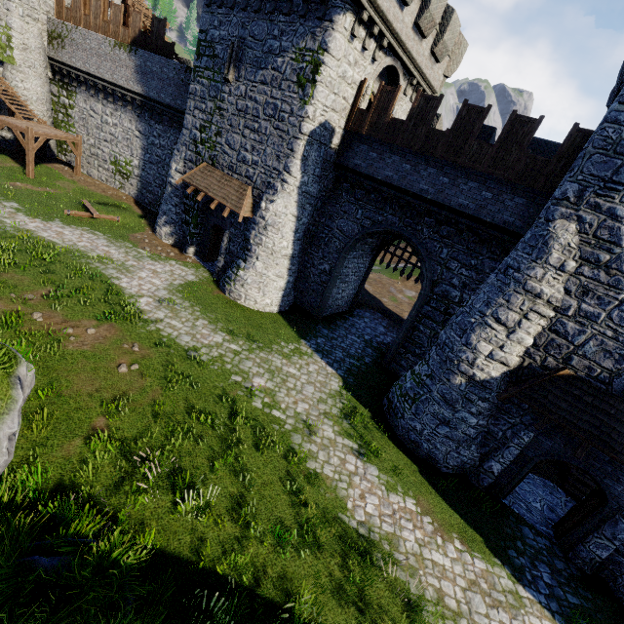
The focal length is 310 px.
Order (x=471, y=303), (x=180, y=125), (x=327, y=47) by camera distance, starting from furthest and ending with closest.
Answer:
1. (x=180, y=125)
2. (x=327, y=47)
3. (x=471, y=303)

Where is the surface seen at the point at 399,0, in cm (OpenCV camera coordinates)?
(375, -1339, 1341)

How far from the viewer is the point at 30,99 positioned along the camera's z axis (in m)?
23.8

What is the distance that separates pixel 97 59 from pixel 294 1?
18079mm

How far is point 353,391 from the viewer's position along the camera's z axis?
13891mm

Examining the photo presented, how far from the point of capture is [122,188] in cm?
2570

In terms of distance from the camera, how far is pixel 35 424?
25.5 ft

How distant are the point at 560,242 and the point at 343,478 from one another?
9631 mm

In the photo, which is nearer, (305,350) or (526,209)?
(526,209)

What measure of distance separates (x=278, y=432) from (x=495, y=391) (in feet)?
24.8

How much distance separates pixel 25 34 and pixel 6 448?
32511 millimetres

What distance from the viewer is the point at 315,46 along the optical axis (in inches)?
520

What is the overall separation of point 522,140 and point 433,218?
13.6 feet

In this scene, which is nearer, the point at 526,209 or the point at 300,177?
the point at 526,209

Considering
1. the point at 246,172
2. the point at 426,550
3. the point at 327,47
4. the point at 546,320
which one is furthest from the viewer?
the point at 246,172

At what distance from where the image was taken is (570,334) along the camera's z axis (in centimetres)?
948

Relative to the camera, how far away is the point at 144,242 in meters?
19.9

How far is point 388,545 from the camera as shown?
27.4ft

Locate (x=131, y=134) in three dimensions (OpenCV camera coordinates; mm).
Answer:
(-13840, -13616, 23875)

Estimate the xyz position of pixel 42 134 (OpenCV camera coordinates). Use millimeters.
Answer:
(-18361, -12119, 21250)

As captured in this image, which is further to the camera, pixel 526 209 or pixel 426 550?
pixel 526 209

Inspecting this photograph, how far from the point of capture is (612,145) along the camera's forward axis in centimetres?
841

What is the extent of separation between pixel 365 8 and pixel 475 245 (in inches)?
415
